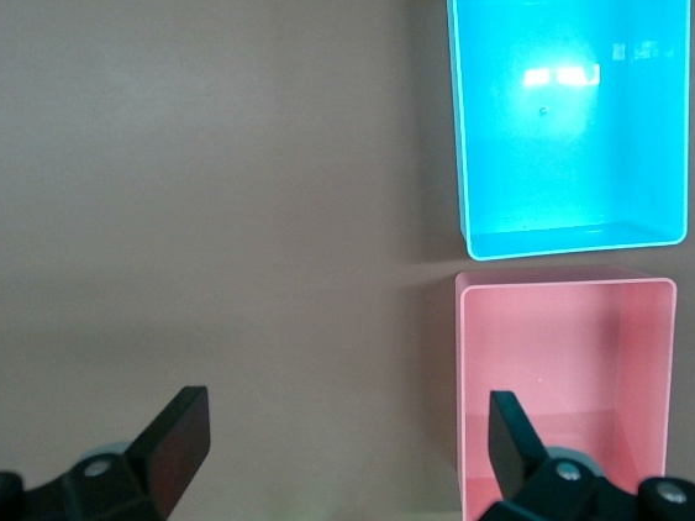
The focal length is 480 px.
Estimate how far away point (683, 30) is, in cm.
49.1
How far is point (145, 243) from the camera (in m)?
0.618
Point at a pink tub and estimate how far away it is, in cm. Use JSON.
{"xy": [574, 338], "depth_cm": 64.0}
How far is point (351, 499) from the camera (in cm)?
67.3
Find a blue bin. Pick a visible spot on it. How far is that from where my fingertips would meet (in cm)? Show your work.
Where the fingertips would meet: at (353, 400), depth: about 16.4 cm
Blue bin: at (569, 27), depth: about 58.2 cm
Forward = object depth - fingertip depth = 58.2 - 16.4 = 41.8 cm
Right of the fingertips: about 23.8 cm
Down from the fingertips: about -30.4 cm
Total distance = sqrt(forward^2 + right^2 + down^2) = sqrt(41.8^2 + 23.8^2 + (-30.4)^2) = 56.9 cm
